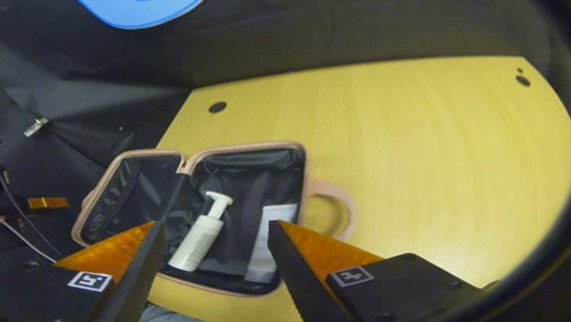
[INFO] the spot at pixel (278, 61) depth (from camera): 55.8 cm
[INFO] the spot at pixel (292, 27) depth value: 45.3 cm
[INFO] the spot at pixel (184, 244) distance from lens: 34.5 cm
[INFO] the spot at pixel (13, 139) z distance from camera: 30.4 cm
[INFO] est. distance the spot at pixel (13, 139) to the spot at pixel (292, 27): 83.0 cm
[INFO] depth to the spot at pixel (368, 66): 54.3 cm
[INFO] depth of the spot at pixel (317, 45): 50.6 cm
